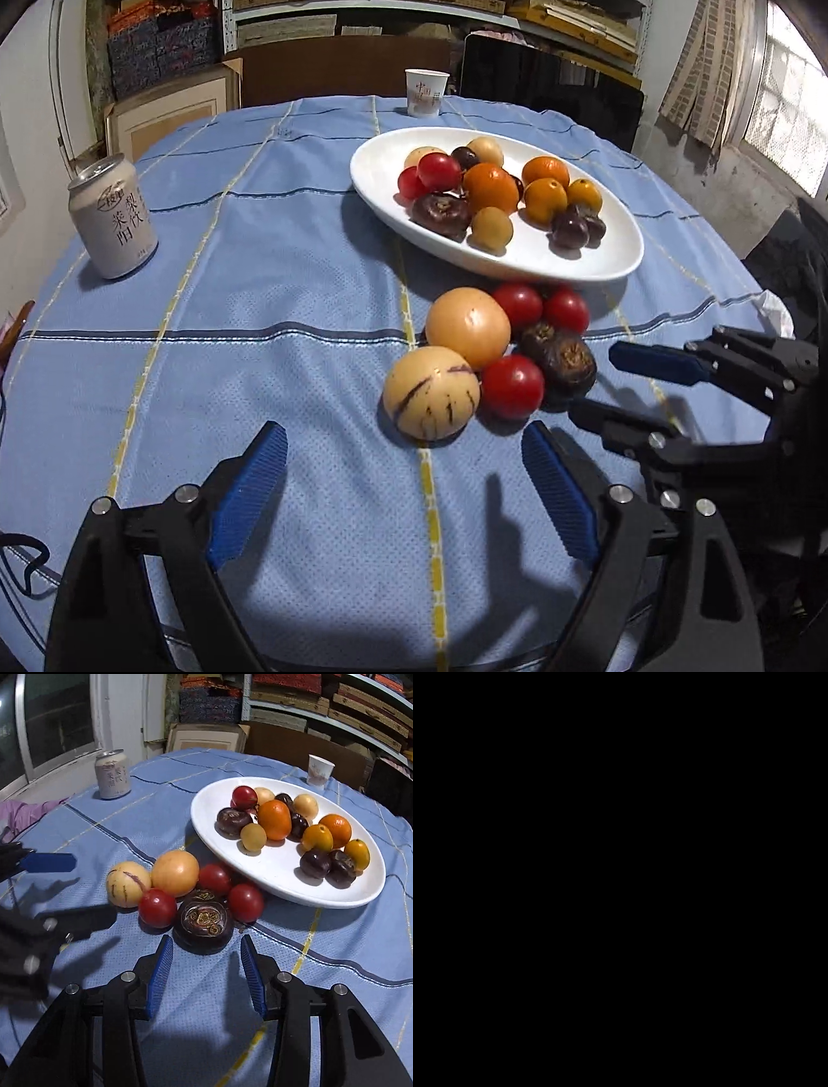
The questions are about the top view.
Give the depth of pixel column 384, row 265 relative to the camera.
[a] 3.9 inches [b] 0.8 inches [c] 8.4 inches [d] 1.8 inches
[c]
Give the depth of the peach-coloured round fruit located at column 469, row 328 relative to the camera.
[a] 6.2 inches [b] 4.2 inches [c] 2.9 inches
[a]
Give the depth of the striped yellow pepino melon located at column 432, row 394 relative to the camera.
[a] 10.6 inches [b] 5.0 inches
[b]
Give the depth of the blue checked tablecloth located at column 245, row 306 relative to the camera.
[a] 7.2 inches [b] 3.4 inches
[a]
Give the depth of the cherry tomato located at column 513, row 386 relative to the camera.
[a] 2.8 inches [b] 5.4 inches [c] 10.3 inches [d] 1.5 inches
[b]
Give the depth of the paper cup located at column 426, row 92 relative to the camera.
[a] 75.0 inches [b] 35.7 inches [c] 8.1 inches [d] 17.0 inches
[d]
